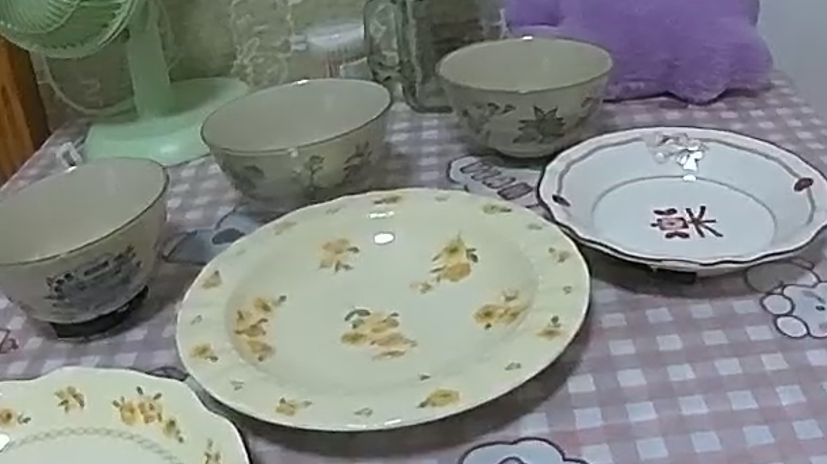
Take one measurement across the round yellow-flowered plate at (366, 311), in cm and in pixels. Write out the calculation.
True span ≈ 20.3 cm
Edge pixels: (177, 328), (587, 292)
Span in pixels = √((587 - 177)² + (328 - 292)²) = 412 px
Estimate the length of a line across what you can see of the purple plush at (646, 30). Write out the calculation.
True span ≈ 22.0 cm
Edge pixels: (507, 24), (760, 36)
Span in pixels = √((760 - 507)² + (36 - 24)²) = 253 px
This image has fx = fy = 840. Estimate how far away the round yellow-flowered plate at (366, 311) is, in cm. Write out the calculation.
Depth = focal length × true span / span in pixels = 840 × 20.3 / 412 = 41.4 cm
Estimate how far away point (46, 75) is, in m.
0.762
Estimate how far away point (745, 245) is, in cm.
48.0
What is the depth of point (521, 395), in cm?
38.9
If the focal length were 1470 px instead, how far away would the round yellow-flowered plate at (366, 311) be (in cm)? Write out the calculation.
Depth = focal length × true span / span in pixels = 1470 × 20.3 / 412 = 72.4 cm
